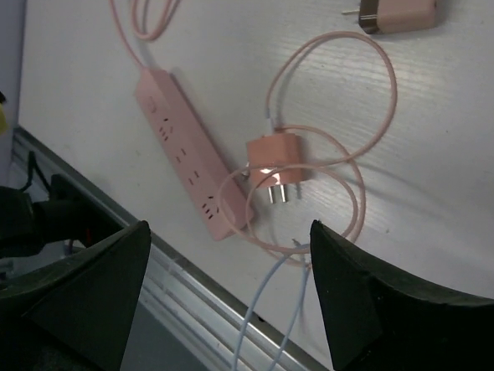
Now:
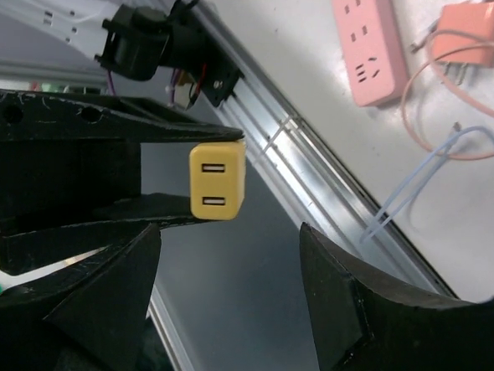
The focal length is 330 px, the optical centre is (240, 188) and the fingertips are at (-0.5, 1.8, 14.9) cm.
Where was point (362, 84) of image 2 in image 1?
[212, 220]
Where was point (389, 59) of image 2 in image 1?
[222, 194]
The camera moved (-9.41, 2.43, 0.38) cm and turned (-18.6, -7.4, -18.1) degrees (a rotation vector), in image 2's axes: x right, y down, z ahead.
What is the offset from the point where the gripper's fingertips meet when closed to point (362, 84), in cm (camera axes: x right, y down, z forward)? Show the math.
In image 1: (212, 220)
Lens distortion: small
With the camera's turn undone = (212, 220) rotated by (18.6, 7.4, 18.1) degrees = (263, 109)
Shift in x = 263 - 362 = -99 px
Pixels from centre = 263 - 240 = 23 px
Depth = (focal length * move right - pixels from centre * move ahead) / shift = (330 * (-9.41) - 23 * 0.38) / (-99) = (-3105.3 - 8.74) / (-99) = -3114.04 / (-99) = 31.5 cm
Right of the camera ≈ 11.8 cm
Down from the camera ≈ -10.0 cm
Offset = (right, down, depth) - fingertips = (11.8, -10.0, 31.5) - (-0.5, 1.8, 14.9) = (12.3, -11.8, 16.6) cm
Is that point where the fingertips would close? no
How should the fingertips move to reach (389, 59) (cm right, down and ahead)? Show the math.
In image 1: (222, 194)
Lens distortion: small
With the camera's turn undone = (222, 194) rotated by (18.6, 7.4, 18.1) degrees = (281, 86)
Shift in x = 281 - 389 = -108 px
Pixels from centre = 281 - 240 = 41 px
Depth = (focal length * move right - pixels from centre * move ahead) / shift = (330 * (-9.41) - 41 * 0.38) / (-108) = (-3105.3 - 15.58) / (-108) = -3120.88 / (-108) = 28.9 cm
Right of the camera ≈ 13.3 cm
Down from the camera ≈ -11.5 cm
Offset = (right, down, depth) - fingertips = (13.3, -11.5, 28.9) - (-0.5, 1.8, 14.9) = (13.8, -13.3, 14.0) cm
Is that point where the fingertips would close? no
